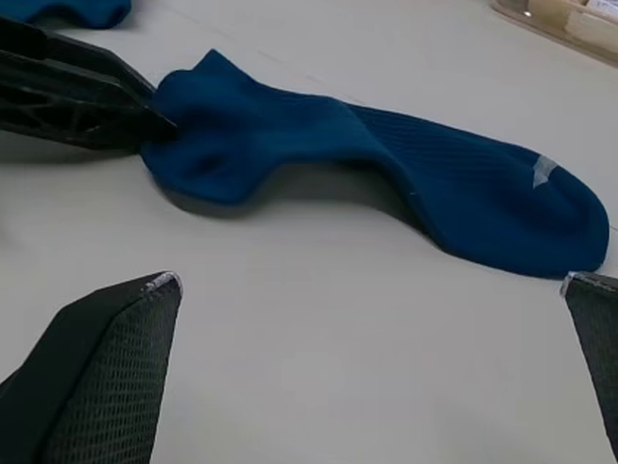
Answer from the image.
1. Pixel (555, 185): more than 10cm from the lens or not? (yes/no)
yes
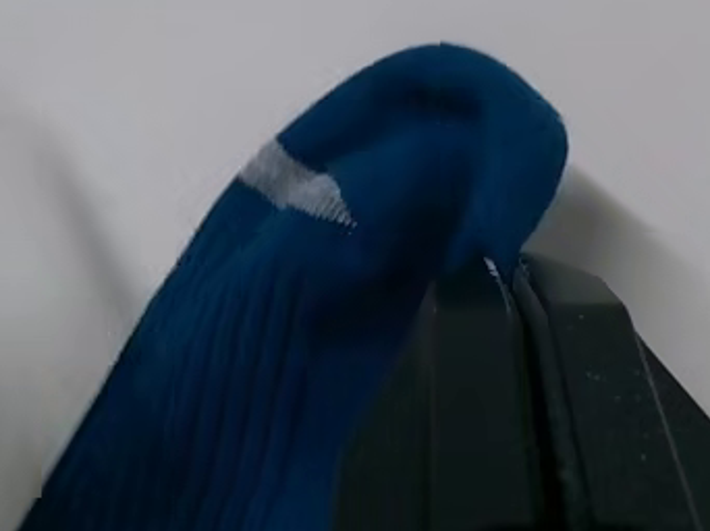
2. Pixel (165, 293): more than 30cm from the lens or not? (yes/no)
no
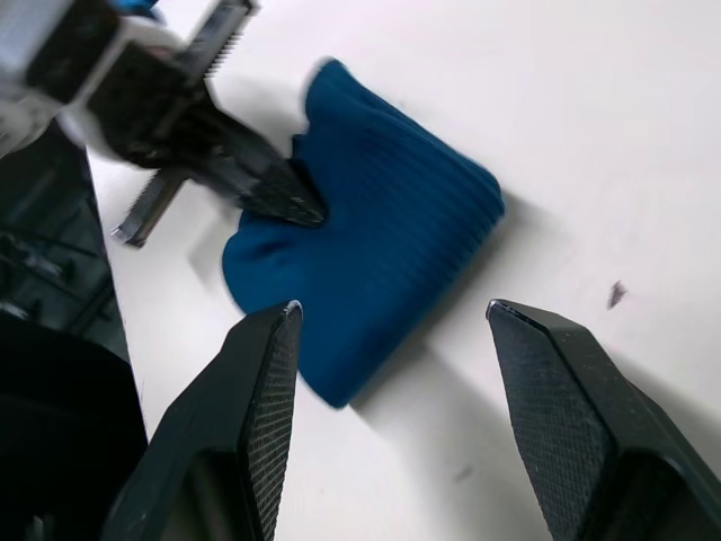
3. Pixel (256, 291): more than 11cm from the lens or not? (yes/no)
yes
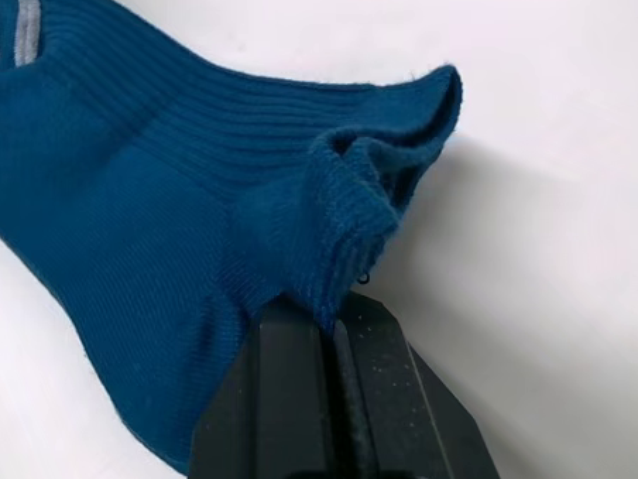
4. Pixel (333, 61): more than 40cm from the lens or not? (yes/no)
no
